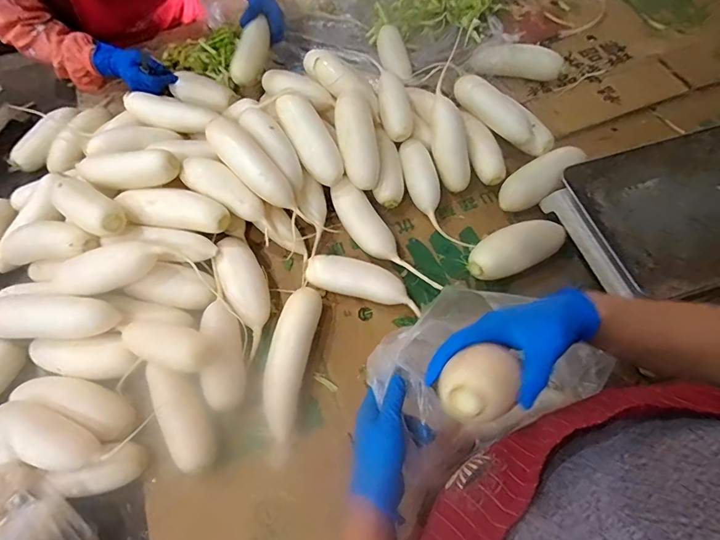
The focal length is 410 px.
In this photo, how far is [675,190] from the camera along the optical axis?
2.046ft

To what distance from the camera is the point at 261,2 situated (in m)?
0.842

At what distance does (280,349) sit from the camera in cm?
58.7

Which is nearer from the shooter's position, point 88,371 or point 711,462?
point 711,462

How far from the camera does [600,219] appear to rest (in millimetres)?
609

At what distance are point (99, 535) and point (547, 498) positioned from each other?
0.577 m

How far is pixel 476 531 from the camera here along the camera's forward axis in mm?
269

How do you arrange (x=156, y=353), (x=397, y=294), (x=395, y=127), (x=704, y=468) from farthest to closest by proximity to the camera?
1. (x=395, y=127)
2. (x=397, y=294)
3. (x=156, y=353)
4. (x=704, y=468)

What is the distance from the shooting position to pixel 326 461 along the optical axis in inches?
22.20

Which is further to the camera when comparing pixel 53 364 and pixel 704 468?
pixel 53 364

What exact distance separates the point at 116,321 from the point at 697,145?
924 mm

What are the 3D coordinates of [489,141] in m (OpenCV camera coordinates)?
(0.230, -0.228, 0.737)

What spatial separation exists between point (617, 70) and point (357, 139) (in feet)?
1.912

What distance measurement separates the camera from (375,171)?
2.297 ft

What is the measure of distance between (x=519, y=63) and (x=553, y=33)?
16.7cm

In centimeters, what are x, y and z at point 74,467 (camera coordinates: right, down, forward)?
(-35.6, 24.6, 51.6)

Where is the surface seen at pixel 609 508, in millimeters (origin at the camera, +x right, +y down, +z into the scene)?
(145, 138, 240)

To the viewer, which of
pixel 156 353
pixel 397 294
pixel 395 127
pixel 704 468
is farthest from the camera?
pixel 395 127

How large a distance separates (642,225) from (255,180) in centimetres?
57.8

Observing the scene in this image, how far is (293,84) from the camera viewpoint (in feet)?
2.537

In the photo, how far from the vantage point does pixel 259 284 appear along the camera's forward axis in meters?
0.673

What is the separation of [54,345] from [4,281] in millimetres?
223

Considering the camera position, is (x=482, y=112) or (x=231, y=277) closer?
(x=231, y=277)
